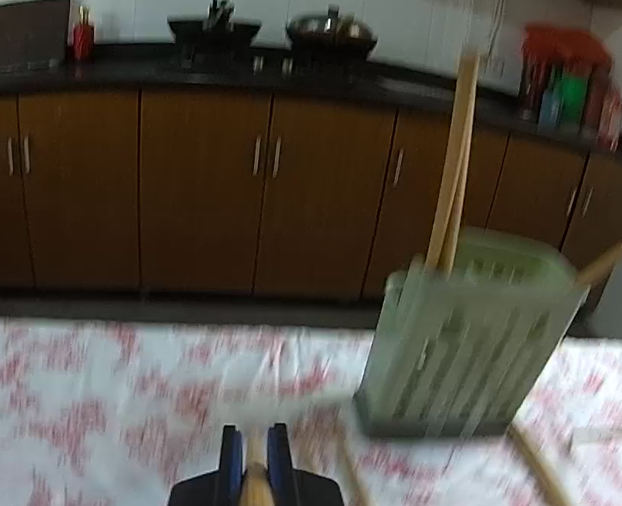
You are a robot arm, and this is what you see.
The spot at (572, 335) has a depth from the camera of 1.829 meters.
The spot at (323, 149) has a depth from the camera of 1.429 meters.
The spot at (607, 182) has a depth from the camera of 1.630 meters.
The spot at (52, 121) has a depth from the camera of 1.227 meters.
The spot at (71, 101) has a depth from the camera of 1.219 meters.
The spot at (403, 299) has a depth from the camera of 0.288 meters.
